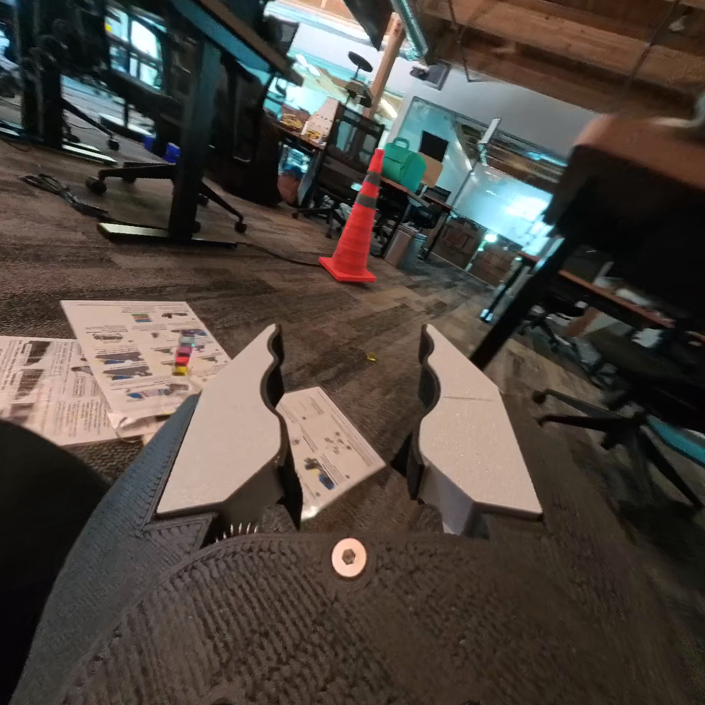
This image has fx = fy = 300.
Q1. Camera distance of the spot at pixel (269, 212)? Use feet. Answer in JSON.
A1. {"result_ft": 9}

Q2. Estimate, in the real 3D scene, the distance from the spot at pixel (590, 385) to the spot at pixel (448, 302). Use feet. Answer in JSON.
A2. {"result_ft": 4}

Q3. Depth check: which is nearer the camera, the spot at pixel (658, 496) or the spot at pixel (440, 305)? Answer in JSON.
A3. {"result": "spot at pixel (658, 496)"}

Q4. Of the spot at pixel (448, 302) and the spot at pixel (236, 307), which has the smaller depth? Answer in JSON.
A4. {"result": "spot at pixel (236, 307)"}

Q5. Depth reading at the spot at pixel (590, 385)? Use feet. Answer in JSON.
A5. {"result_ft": 8}

Q6. Checking: how far is the spot at pixel (440, 305) from the spot at pixel (223, 213)? Use feet. Answer in JSON.
A6. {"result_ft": 6}

Q7. Tell me the distance from the camera to the spot at pixel (223, 213). Use feet. Answer in JSON.
A7. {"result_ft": 6}

Q8. So how far is the spot at pixel (269, 212) from the spot at pixel (236, 307)? Use feet. Answer in JSON.
A8. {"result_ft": 6}

